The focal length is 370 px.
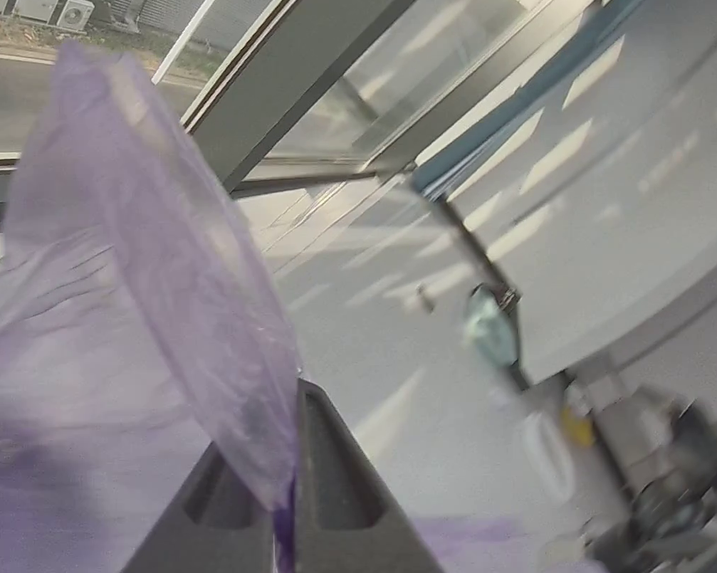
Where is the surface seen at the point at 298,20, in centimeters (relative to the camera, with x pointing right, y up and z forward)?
(-8.3, 43.9, 51.3)

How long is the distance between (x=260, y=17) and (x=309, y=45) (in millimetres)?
115

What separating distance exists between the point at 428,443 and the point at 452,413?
0.229 meters

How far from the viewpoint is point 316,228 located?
1.240 metres

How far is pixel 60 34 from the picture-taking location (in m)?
0.311

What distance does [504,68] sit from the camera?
1.601m

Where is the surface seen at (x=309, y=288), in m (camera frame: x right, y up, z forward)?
(-0.133, -0.008, 1.034)

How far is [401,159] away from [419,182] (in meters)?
0.562

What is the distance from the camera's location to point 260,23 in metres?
0.528

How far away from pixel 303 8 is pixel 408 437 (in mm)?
1028

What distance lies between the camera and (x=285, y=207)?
116.6 centimetres

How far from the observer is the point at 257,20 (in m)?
0.525

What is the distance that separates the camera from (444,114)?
1.798m

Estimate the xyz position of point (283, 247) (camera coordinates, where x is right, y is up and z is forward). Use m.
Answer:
(-0.209, 0.108, 1.042)

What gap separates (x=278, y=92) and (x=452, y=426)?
1.118m

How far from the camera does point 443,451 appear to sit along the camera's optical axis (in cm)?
111.3

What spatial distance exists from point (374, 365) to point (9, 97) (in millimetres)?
1028

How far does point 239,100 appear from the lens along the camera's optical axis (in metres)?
0.597
